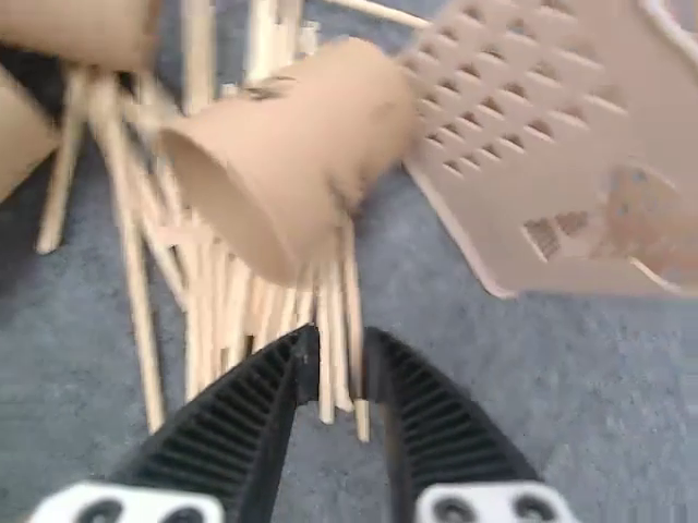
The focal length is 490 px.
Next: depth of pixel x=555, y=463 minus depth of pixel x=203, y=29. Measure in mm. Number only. 62
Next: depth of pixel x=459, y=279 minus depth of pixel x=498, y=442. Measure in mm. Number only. 185
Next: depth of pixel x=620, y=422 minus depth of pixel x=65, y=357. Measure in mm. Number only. 102
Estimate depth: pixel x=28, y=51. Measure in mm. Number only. 207
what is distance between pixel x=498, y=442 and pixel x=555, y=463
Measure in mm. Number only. 236
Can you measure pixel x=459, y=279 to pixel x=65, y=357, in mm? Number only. 194
